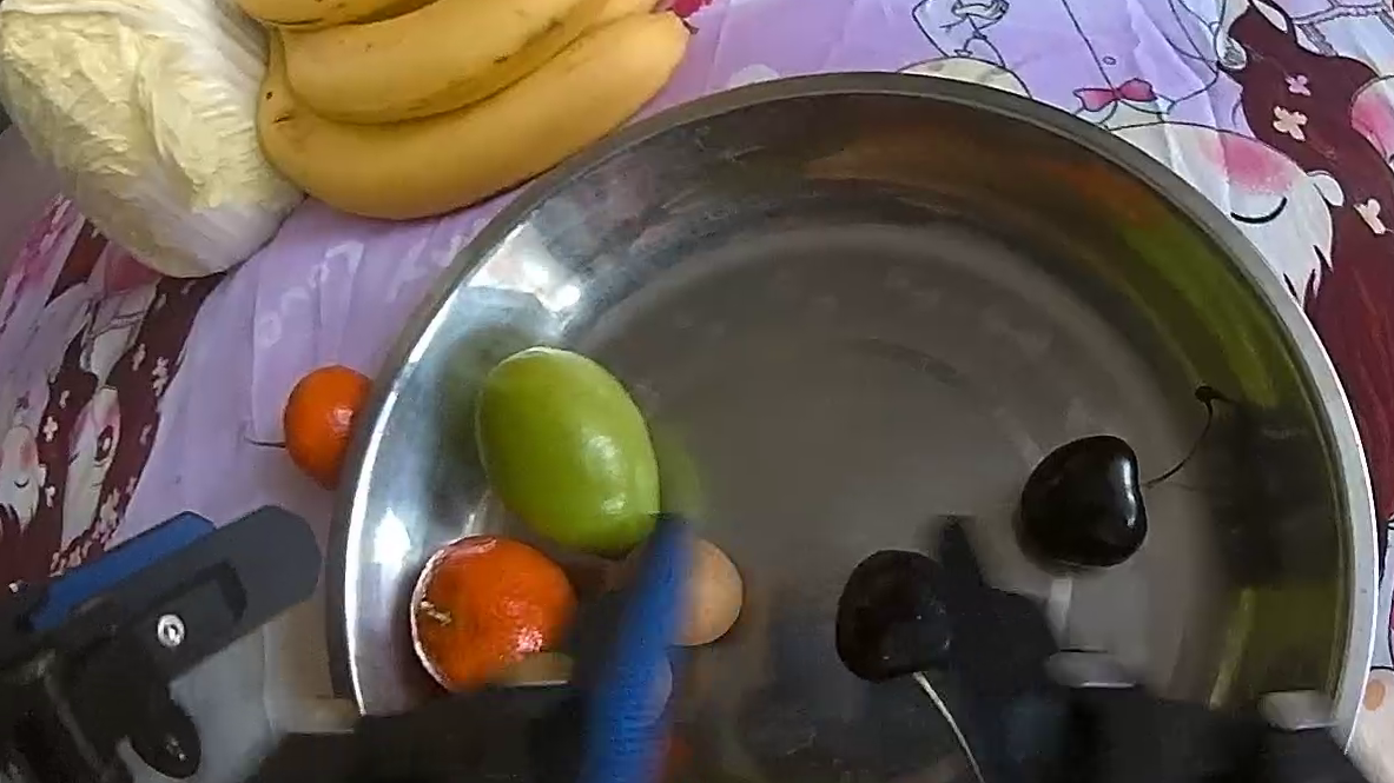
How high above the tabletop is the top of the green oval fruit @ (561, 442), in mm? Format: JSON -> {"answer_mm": 32}
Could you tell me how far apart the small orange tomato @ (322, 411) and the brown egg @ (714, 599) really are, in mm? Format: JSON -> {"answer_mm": 127}
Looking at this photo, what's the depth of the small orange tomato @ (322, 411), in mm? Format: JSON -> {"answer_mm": 174}
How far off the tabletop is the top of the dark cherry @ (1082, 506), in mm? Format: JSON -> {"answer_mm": 17}
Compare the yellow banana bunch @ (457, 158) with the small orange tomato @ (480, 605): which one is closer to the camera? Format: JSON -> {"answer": "small orange tomato"}
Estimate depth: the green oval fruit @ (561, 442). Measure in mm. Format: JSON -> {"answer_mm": 150}
